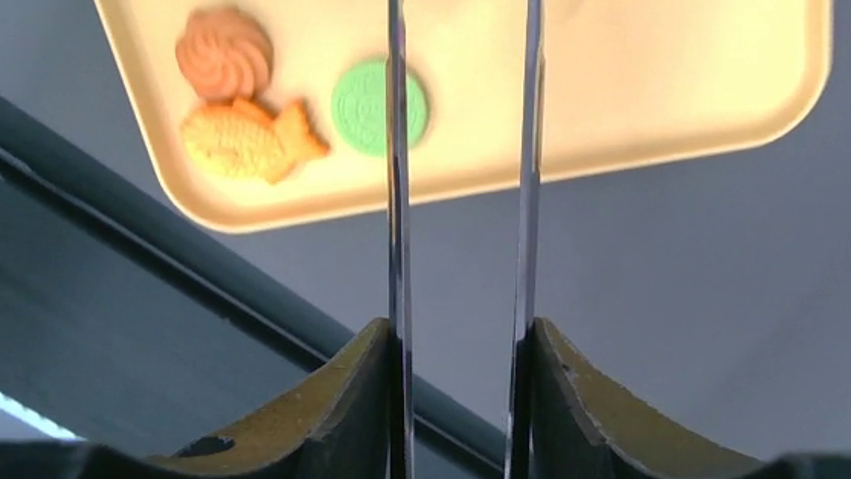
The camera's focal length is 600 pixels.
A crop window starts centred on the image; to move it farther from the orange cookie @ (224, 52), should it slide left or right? right
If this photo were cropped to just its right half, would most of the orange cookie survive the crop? no
